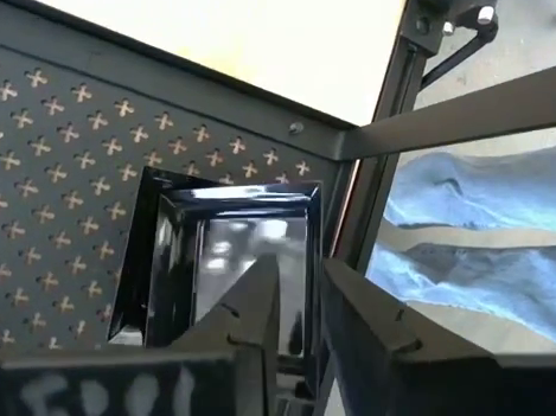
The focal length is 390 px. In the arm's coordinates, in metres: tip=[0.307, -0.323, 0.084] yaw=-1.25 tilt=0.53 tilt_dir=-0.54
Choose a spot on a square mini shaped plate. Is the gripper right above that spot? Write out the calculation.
Square mini shaped plate: at (221, 224)
Spot straight below the gripper: (244, 251)
Offset right in the image: about -0.009 m
Offset up in the image: about 0.011 m
Image right, in the arm's axes = (cos(yaw), sin(yaw)) = (cos(-1.25), sin(-1.25)) = (0.315, -0.949)
Image up, in the arm's axes = (-sin(yaw), cos(yaw)) = (0.949, 0.315)
Move = offset right * image right + offset up * image up = -0.009 * (0.315, -0.949) + 0.011 * (0.949, 0.315) = (0.008, 0.012) m
Target = tip + move = (0.307, -0.323) + (0.008, 0.012) = (0.315, -0.311) m
Distance to move = sqrt(0.008^2 + 0.012^2) = 0.014 m
Lined up (within 0.02 m)? 0.014 < 0.02, so yes
